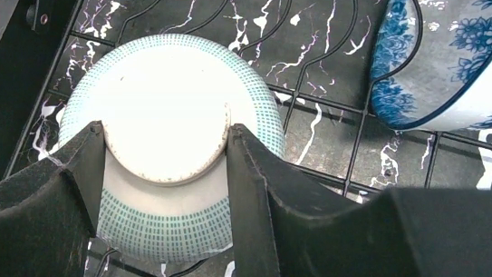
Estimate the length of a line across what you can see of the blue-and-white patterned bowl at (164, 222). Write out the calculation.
True size ≈ 9.4 cm
Opposite edges: (109, 242), (221, 46)
Size in the image = √((221 − 109)² + (242 − 46)²) = 226 px
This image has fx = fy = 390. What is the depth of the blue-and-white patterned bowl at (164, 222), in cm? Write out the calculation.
Depth = focal length × true size ÷ size in the image = 390 × 9.4 ÷ 226 = 16.2 cm
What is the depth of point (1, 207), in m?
0.07
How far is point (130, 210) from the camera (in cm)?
15.0
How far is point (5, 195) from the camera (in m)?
0.08
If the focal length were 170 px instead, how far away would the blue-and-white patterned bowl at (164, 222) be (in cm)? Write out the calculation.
Depth = focal length × true size ÷ size in the image = 170 × 9.4 ÷ 226 = 7.1 cm
